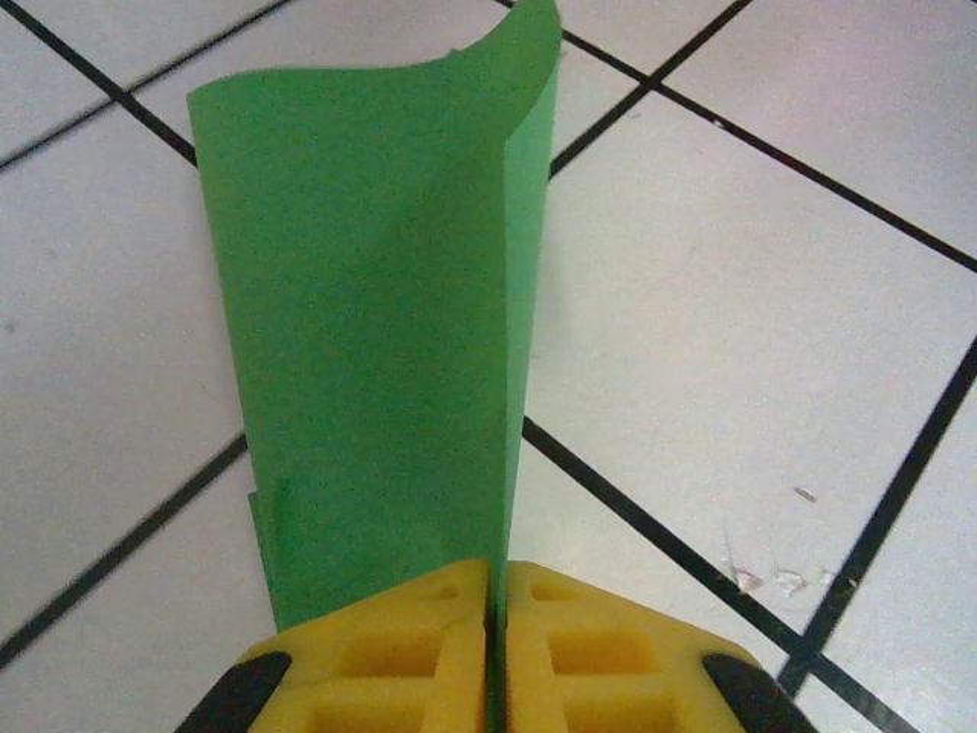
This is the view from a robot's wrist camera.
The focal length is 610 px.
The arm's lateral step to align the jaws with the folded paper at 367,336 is 26 mm left.
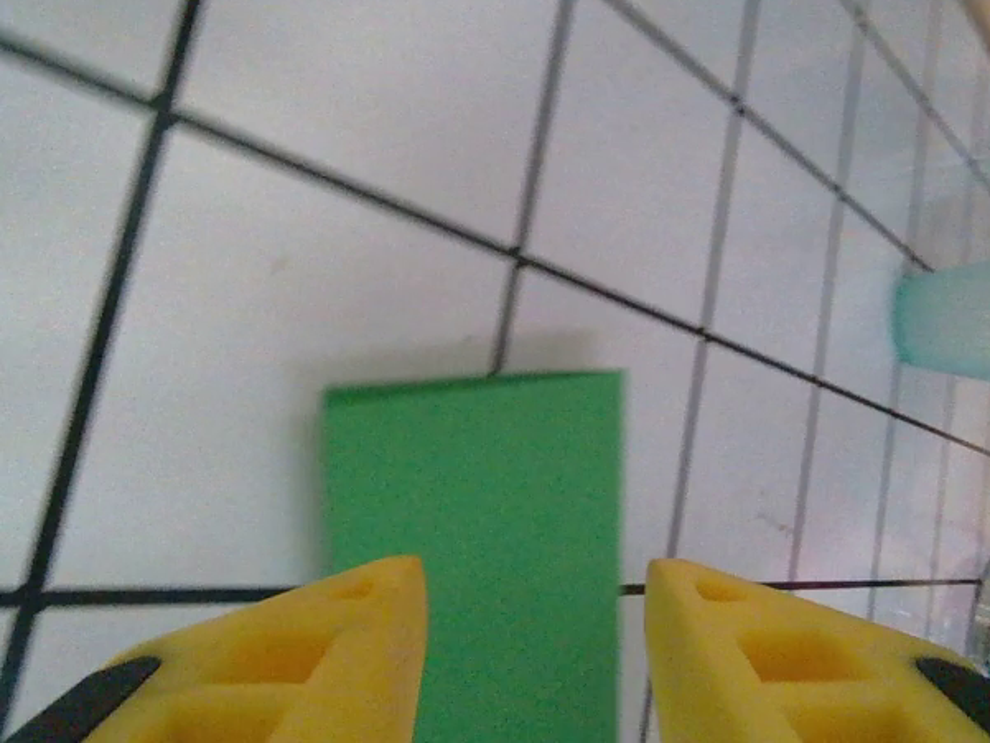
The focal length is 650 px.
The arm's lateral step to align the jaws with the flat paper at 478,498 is 14 mm left.
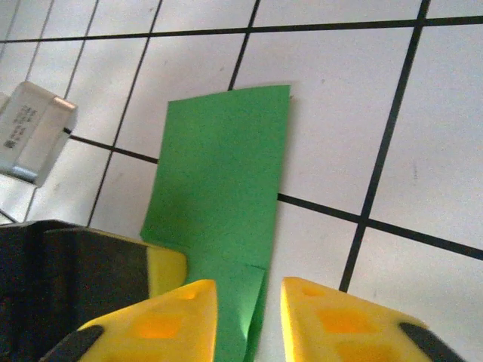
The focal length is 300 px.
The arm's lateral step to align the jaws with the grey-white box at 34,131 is 95 mm left.
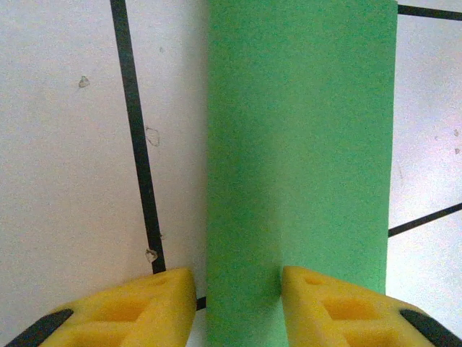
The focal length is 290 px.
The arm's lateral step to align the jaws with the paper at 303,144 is 24 mm right.
